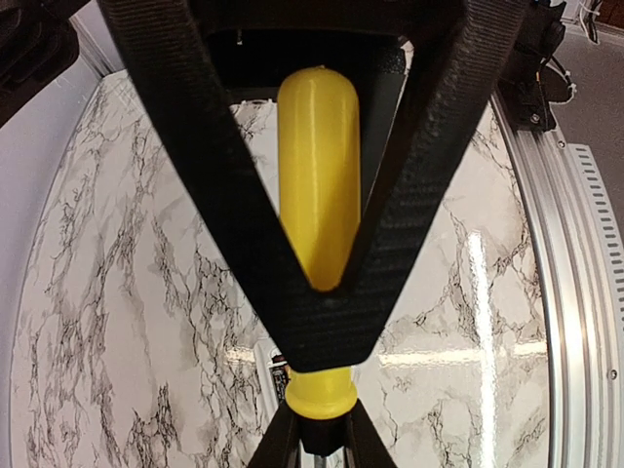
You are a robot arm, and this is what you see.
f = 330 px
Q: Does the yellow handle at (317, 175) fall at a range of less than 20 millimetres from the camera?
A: Nope
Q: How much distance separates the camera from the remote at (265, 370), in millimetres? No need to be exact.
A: Approximately 272 millimetres
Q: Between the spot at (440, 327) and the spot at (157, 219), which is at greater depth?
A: The spot at (157, 219)
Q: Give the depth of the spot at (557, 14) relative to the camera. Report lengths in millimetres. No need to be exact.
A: Approximately 231 millimetres
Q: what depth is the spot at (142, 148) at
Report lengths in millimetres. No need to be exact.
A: Approximately 428 millimetres
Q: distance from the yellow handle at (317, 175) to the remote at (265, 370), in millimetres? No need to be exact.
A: Approximately 254 millimetres
